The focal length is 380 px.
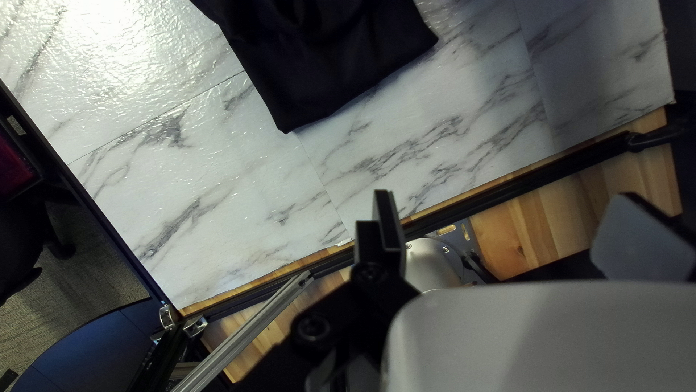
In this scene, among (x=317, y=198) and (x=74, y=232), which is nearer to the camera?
(x=317, y=198)

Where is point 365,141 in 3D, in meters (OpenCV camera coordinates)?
(0.038, -0.077, 0.514)

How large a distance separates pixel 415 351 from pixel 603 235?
0.118m

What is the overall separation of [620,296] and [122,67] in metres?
0.553

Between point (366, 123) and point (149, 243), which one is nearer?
point (366, 123)

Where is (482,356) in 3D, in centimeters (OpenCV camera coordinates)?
(2.5, 2.7, 6.6)

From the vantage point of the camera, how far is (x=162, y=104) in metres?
0.498

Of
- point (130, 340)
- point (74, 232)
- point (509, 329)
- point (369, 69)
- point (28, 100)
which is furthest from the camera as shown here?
point (74, 232)

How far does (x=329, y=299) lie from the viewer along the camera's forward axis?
10.4 centimetres

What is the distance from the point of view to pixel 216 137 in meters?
0.513

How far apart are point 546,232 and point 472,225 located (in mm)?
111

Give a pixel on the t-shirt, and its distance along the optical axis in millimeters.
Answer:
[326, 60], 454 millimeters

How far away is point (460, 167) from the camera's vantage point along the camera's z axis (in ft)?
1.728

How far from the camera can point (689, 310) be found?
0.073 metres

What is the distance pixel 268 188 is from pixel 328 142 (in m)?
0.108

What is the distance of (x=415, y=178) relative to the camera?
1.747 ft

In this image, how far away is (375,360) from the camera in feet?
0.351

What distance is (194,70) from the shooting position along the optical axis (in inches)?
19.00
